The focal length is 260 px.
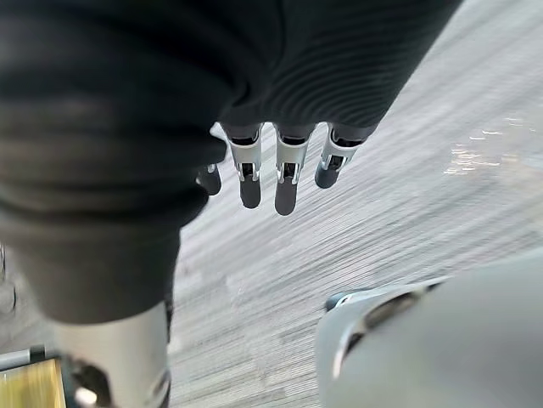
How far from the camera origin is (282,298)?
580 mm

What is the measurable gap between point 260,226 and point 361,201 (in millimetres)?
242

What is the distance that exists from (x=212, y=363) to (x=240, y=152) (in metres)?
0.662

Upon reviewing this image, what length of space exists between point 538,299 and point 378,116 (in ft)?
0.509

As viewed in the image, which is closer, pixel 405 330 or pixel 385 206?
pixel 405 330

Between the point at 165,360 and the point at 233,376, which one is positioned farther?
the point at 233,376

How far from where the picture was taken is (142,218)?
0.050 m

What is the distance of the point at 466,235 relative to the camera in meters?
0.449

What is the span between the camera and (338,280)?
0.530 metres

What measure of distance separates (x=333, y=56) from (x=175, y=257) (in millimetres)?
59

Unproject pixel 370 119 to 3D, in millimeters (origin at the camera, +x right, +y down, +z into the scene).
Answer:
(38, -34, 92)

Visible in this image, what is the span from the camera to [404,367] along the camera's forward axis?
0.145 meters

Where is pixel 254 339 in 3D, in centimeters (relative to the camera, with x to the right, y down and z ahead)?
(-2.5, 29.6, 59.8)

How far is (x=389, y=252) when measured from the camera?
49.6 centimetres

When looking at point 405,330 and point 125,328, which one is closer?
point 125,328

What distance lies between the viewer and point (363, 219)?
1.726 feet

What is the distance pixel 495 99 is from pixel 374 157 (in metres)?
0.223

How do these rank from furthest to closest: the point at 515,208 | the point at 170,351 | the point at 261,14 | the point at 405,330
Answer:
1. the point at 170,351
2. the point at 515,208
3. the point at 405,330
4. the point at 261,14

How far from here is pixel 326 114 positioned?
82 millimetres

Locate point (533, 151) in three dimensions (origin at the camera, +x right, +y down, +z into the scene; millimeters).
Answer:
(455, -104, 423)

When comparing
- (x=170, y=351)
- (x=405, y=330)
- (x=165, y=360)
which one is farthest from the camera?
(x=170, y=351)

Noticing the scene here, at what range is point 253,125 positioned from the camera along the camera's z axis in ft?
0.329

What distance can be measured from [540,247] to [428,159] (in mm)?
224
